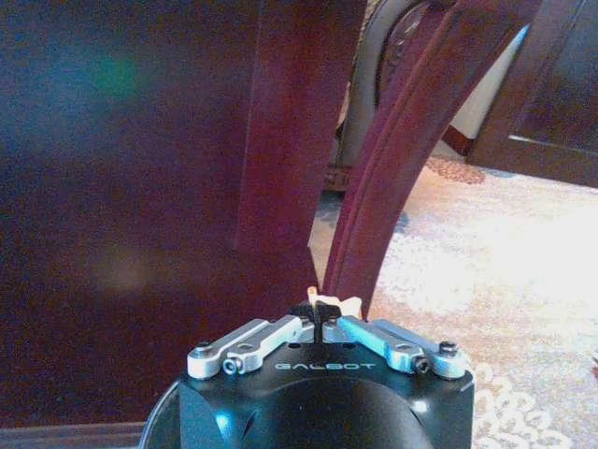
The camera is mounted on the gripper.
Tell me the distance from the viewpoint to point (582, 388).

835mm

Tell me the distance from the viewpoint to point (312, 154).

757mm

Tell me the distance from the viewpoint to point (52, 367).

572mm

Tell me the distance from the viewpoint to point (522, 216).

1429mm

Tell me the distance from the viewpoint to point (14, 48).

572mm

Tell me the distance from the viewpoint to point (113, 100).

638mm

